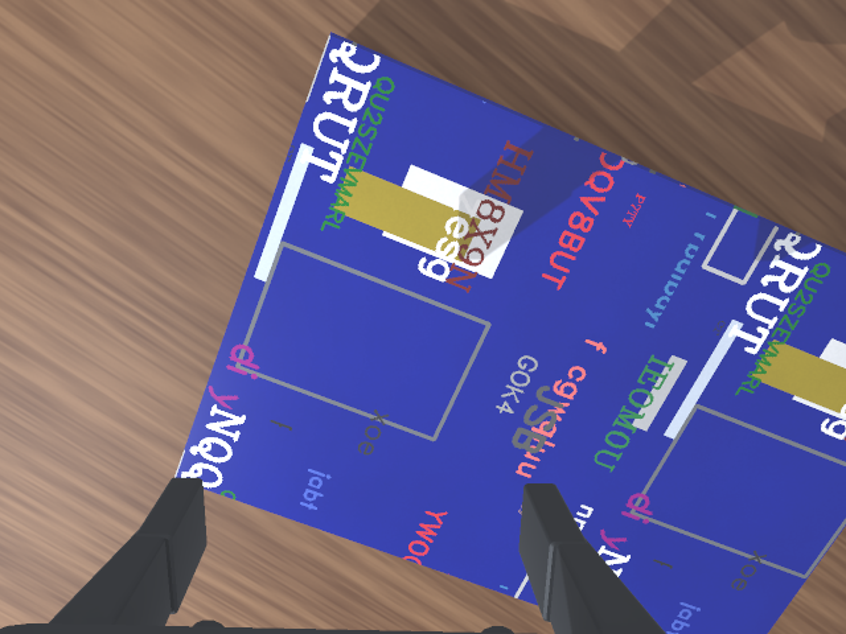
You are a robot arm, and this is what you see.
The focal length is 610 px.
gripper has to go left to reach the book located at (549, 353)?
No.
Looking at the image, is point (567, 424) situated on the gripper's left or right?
I'm going with right.
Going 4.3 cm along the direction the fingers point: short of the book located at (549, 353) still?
Yes.
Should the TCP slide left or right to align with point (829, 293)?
I'm going with right.
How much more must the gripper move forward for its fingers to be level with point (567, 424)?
0.069 m or so.
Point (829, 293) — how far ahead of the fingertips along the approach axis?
I'd say 0.068 m.
